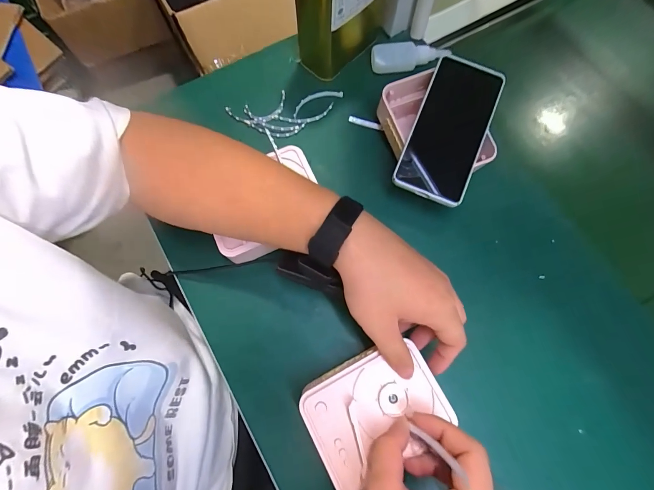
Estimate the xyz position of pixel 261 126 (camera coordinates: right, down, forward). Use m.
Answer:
(-0.086, -0.155, 0.403)

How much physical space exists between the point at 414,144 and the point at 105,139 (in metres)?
0.324

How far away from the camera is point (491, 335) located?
1.566 feet

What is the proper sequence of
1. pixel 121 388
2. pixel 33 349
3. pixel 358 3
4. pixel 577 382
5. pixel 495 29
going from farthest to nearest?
pixel 495 29, pixel 577 382, pixel 358 3, pixel 121 388, pixel 33 349

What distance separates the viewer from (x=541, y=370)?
434mm

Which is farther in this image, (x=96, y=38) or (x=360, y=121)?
(x=96, y=38)

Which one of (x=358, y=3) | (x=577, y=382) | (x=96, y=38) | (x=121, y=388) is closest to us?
(x=121, y=388)

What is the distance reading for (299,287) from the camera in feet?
1.154

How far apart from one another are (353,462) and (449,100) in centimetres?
38.6

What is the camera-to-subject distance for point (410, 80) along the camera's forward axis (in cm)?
36.1

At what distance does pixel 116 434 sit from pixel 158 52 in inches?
54.04

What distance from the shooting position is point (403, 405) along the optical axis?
0.289m

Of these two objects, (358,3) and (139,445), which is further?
(358,3)

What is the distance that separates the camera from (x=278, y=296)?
35.1 centimetres

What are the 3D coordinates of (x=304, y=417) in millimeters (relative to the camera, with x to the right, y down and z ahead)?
(-21, 161, 288)

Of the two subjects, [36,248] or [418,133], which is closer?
[36,248]

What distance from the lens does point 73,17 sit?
1034 mm

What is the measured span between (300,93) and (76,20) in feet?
3.831

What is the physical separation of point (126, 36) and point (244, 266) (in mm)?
1292

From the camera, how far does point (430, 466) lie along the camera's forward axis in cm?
26.5

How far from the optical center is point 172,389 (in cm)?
34.5

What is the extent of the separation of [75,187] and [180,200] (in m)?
0.077

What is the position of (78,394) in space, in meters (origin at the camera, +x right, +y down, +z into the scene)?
(-0.212, 0.127, 0.263)
